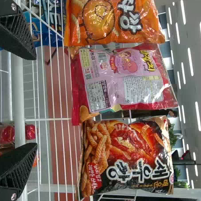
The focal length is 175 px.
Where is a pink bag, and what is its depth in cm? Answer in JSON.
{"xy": [116, 79], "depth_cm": 34.5}
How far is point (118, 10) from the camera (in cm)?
37.0
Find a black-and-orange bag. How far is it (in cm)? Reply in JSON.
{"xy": [127, 156], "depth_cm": 34.7}
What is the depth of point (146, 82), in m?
0.368
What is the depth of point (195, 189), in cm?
37.9
